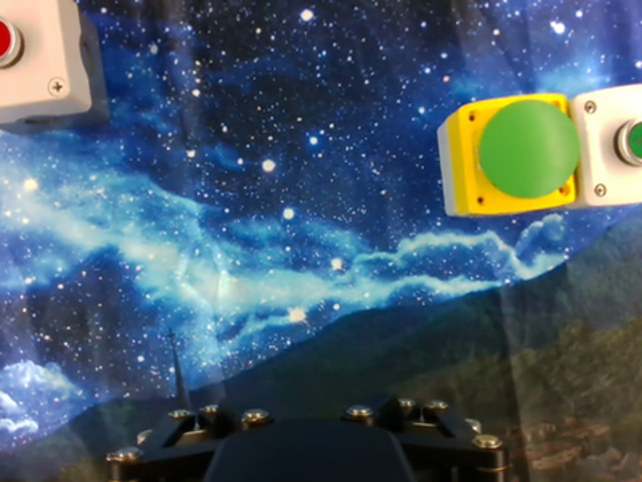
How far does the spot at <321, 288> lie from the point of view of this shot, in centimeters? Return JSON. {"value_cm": 45.5}
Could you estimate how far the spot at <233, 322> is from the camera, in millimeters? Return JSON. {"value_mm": 454}
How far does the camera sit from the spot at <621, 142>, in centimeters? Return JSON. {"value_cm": 38.0}
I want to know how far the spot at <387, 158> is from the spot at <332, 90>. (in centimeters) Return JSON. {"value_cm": 6.6}
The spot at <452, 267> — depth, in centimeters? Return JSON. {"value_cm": 45.8}
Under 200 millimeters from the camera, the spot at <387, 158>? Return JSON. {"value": false}
